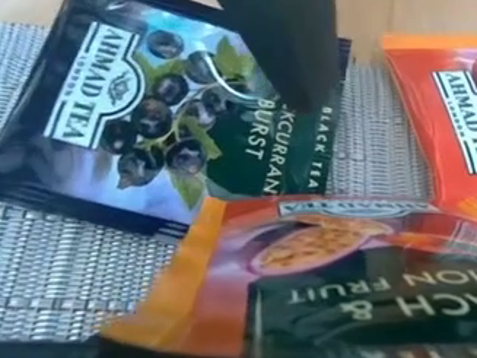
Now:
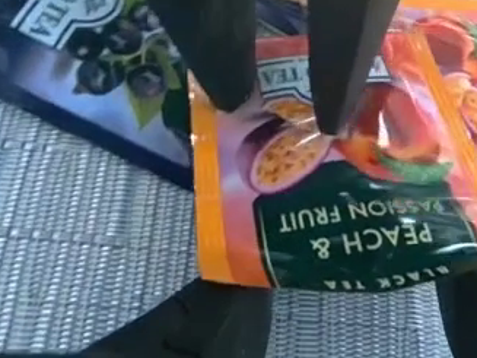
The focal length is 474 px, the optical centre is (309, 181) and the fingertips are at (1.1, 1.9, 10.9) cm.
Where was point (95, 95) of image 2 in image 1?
[139, 186]
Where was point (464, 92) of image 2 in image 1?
out of view
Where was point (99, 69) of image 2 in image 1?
[138, 158]
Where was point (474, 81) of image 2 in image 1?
out of view
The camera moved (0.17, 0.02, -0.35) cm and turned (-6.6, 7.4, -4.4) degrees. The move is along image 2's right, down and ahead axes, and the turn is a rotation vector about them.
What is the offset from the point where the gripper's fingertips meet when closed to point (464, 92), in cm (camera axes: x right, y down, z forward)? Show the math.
In image 1: out of view, so can't triangulate
Depth by eye ≈ 13.6 cm
Right of the camera = (x - centre x) * depth / focal length = (464 - 309) * 13.6 / 474 = 4.4 cm
Down from the camera = (y - centre y) * depth / focal length = (92 - 181) * 13.6 / 474 = -2.6 cm
Offset = (right, down, depth) - fingertips = (4.4, -2.6, 13.6) - (1.1, 1.9, 10.9) = (3.3, -4.5, 2.7) cm
Would the fingertips close on that exact spot? no
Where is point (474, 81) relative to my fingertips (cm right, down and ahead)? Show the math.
In image 1: out of view, so can't triangulate
Depth by eye ≈ 14.0 cm
Right of the camera = (x - centre x) * depth / focal length = (474 - 309) * 14.0 / 474 = 4.9 cm
Down from the camera = (y - centre y) * depth / focal length = (81 - 181) * 14.0 / 474 = -3.0 cm
Offset = (right, down, depth) - fingertips = (4.9, -3.0, 14.0) - (1.1, 1.9, 10.9) = (3.8, -4.9, 3.1) cm
Would the fingertips close on that exact spot? no
